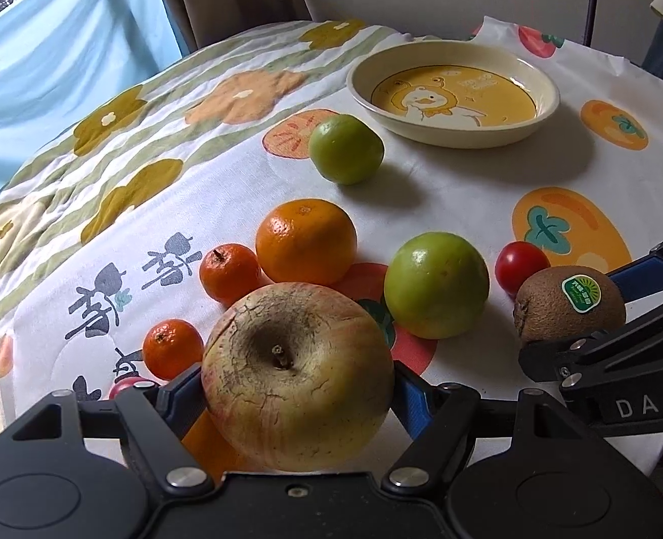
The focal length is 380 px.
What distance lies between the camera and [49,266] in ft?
1.980

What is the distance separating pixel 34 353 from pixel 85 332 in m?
0.063

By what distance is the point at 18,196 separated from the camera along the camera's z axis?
0.794 metres

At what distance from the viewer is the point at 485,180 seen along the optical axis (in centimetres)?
26.2

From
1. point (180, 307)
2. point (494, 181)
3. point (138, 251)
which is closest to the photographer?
point (180, 307)

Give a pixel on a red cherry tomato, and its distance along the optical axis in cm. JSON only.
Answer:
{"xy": [521, 266], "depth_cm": 18.8}

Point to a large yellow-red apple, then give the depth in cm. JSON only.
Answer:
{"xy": [297, 375], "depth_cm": 11.3}

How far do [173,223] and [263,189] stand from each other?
0.081 m

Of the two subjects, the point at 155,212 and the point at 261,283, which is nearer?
the point at 261,283

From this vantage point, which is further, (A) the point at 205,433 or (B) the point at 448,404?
(A) the point at 205,433

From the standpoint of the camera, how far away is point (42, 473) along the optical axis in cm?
4.7

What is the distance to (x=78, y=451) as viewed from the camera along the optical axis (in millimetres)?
56

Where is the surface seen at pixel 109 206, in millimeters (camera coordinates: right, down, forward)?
(-441, -131, 655)

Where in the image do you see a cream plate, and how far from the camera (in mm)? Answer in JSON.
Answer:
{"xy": [454, 135], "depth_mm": 257}

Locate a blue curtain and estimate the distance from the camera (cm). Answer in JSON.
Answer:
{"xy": [27, 59], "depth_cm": 89.3}

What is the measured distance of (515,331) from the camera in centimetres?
19.0

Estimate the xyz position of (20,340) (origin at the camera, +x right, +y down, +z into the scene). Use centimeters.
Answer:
(-27.6, 6.1, 24.8)

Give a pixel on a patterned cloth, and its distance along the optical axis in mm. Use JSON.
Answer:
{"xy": [456, 196], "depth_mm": 257}

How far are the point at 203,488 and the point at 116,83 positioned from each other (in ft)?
5.350

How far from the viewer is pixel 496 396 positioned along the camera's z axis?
17.2cm

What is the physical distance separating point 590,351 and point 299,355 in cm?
9.7

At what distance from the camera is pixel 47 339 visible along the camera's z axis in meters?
0.242
